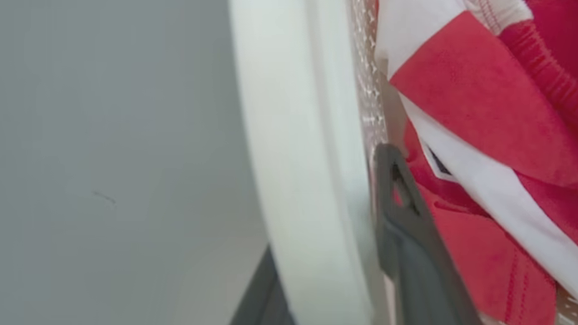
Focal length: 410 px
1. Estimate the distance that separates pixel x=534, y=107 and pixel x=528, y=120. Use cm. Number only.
0.5
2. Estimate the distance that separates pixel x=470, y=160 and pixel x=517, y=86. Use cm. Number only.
3.0
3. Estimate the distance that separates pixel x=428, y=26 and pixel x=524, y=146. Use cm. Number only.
5.4
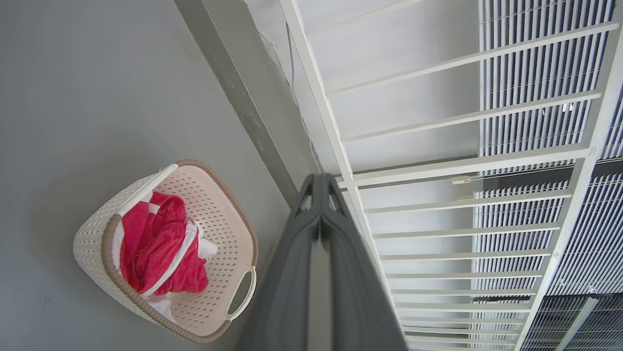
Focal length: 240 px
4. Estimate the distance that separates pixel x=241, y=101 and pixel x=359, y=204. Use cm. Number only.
66.4
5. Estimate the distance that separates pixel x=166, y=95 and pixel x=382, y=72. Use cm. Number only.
75.9
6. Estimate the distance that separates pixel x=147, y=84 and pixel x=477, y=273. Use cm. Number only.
155.7
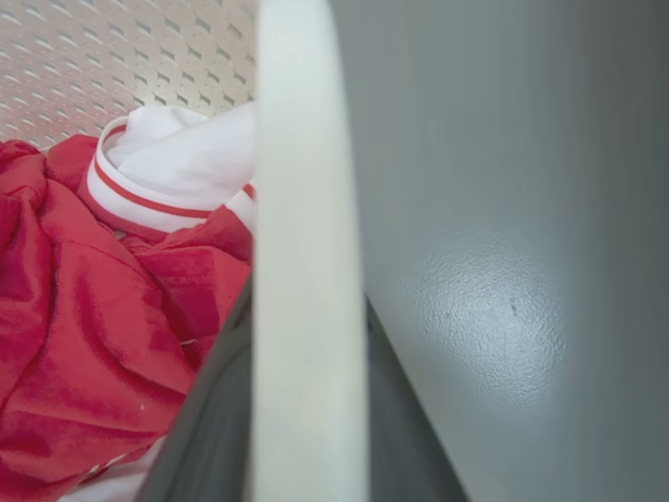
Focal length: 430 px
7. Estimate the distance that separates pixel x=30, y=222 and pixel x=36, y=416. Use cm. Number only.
7.6
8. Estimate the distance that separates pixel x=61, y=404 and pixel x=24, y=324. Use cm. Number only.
3.3
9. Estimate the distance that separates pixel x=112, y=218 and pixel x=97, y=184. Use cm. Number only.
1.7
